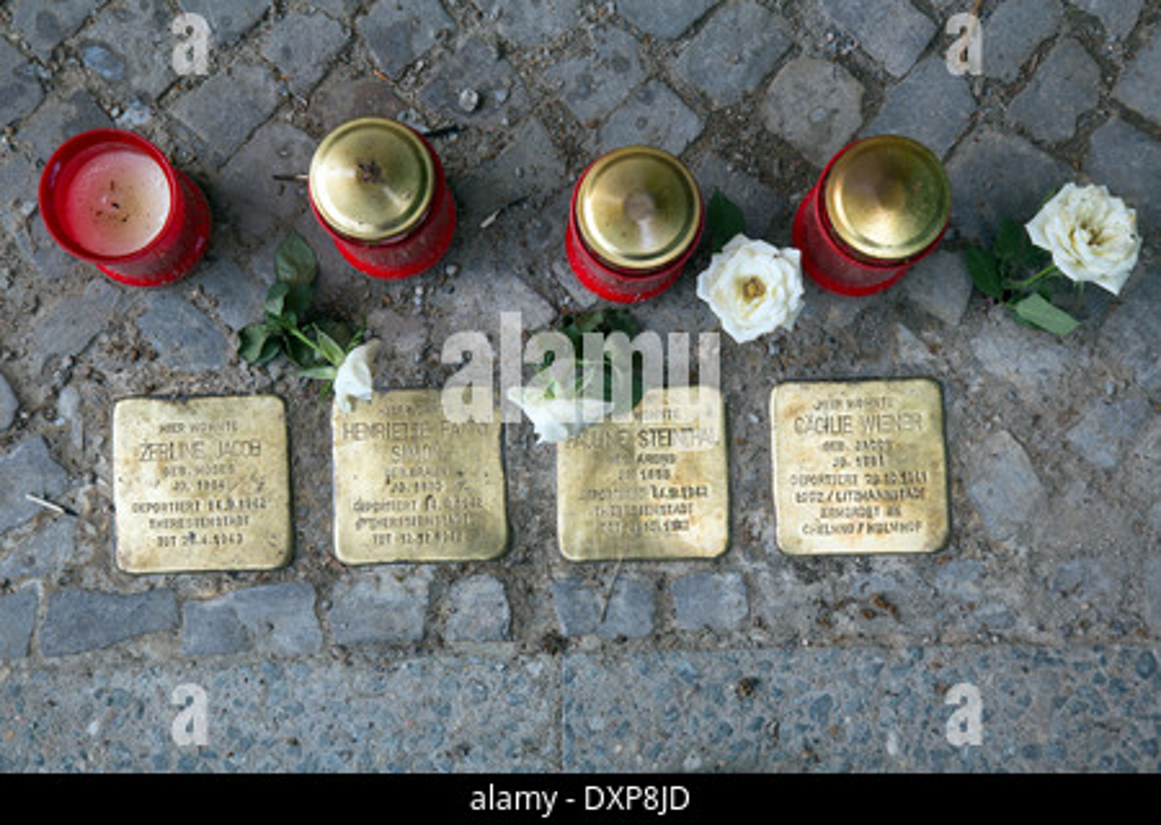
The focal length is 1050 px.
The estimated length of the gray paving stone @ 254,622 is 75mm.
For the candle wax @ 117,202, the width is 55mm.
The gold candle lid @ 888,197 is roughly 62mm across.
